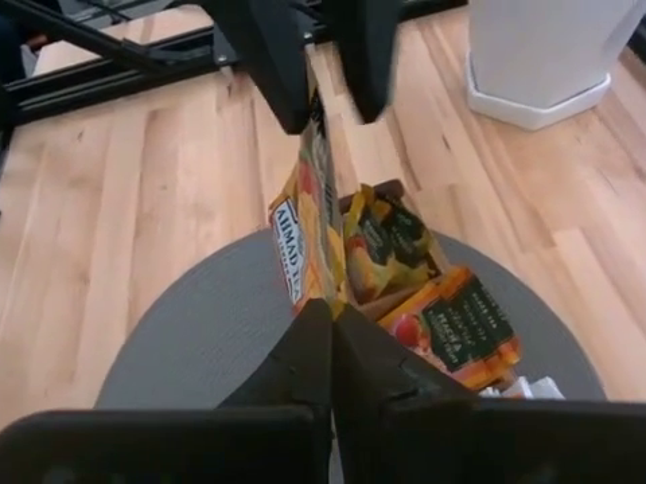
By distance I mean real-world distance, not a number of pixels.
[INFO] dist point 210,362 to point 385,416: 31.1 cm
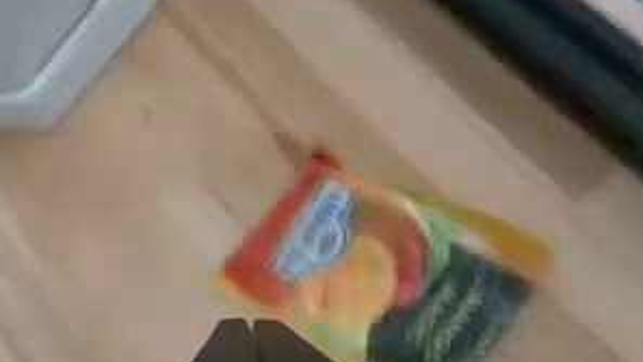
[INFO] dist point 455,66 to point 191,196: 9.2 cm
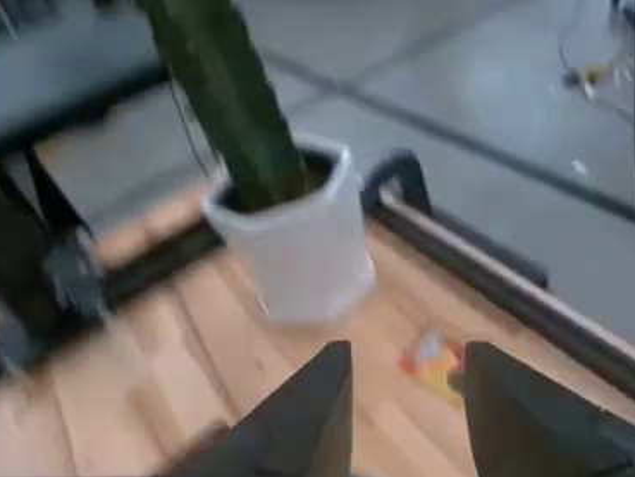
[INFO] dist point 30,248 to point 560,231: 155.4 cm
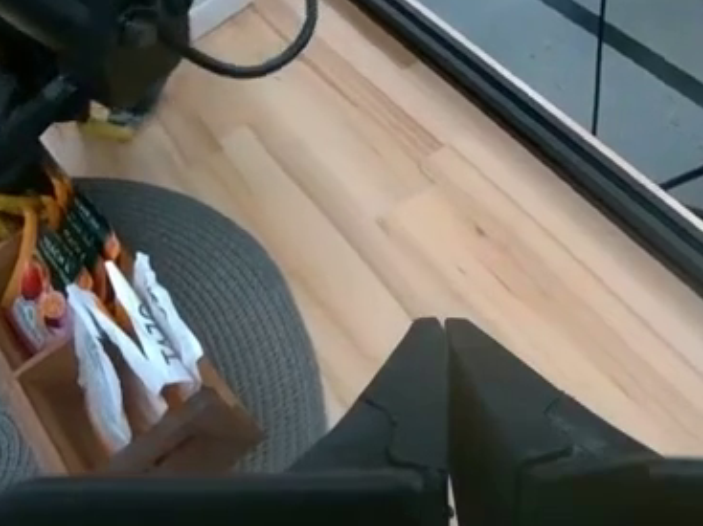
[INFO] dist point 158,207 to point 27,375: 14.3 cm
